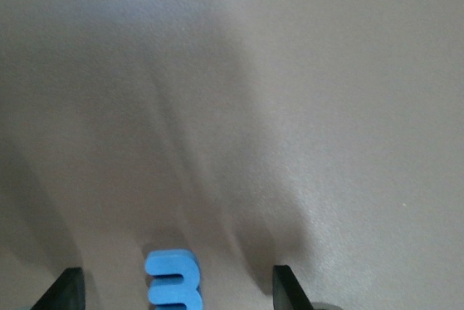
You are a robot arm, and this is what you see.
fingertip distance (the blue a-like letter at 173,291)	0.022 metres
